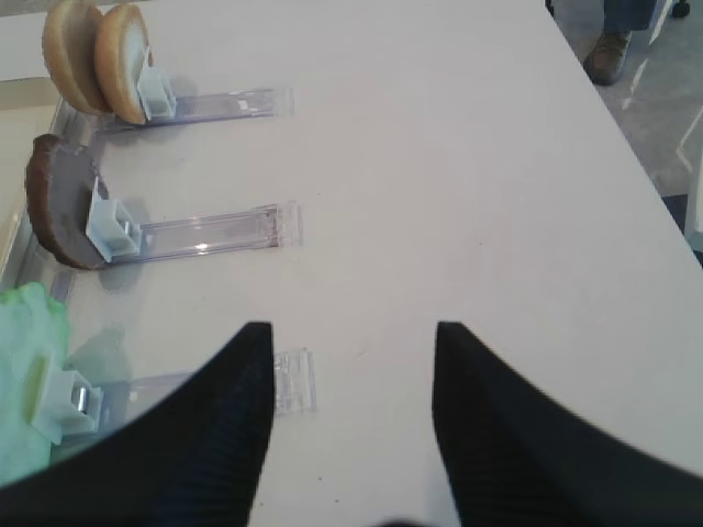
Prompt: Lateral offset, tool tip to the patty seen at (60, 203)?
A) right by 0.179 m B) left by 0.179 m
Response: B) left by 0.179 m

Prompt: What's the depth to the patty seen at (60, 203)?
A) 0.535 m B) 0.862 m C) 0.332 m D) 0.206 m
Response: C) 0.332 m

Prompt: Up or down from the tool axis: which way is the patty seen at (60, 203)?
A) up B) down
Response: B) down

